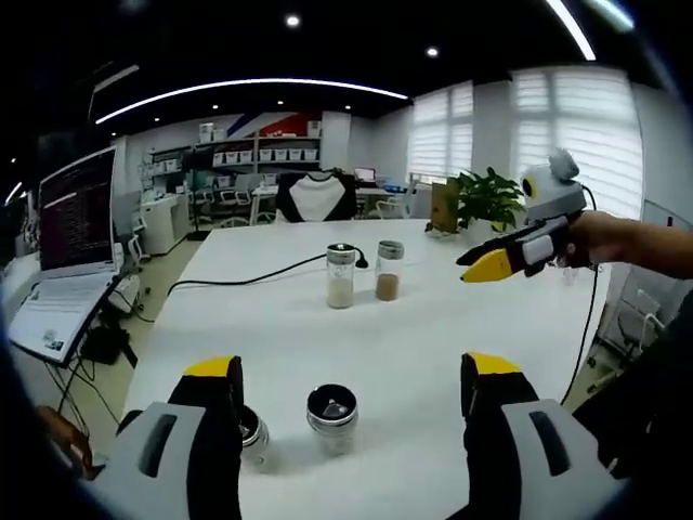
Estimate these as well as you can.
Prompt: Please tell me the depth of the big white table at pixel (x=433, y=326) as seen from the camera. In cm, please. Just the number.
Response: 41

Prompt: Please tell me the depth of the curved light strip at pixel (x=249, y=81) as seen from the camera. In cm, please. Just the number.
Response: 254

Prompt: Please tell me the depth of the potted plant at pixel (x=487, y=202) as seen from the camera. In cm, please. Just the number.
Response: 85

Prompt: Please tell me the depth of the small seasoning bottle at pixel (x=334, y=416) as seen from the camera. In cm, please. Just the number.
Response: 15

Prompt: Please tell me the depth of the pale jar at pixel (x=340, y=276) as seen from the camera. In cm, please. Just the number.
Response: 43

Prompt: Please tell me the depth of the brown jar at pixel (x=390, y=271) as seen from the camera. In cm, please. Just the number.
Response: 47

